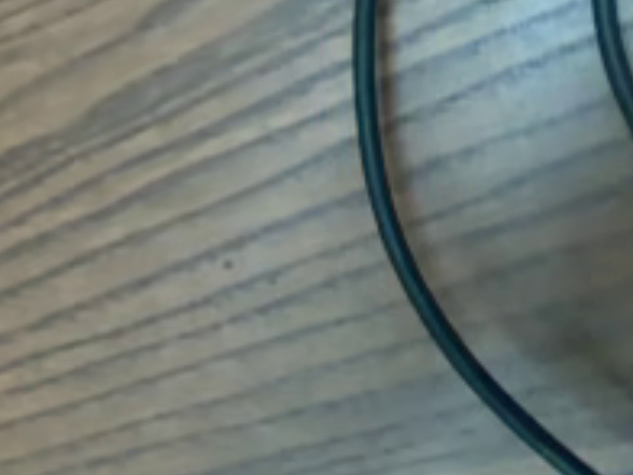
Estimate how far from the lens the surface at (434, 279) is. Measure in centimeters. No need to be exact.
23 cm or so.

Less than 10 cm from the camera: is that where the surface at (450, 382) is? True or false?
false

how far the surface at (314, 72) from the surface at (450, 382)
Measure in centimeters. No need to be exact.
Around 7 cm, point to point.

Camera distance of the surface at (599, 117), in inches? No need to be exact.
About 8 in.

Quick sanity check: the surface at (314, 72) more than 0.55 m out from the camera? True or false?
false

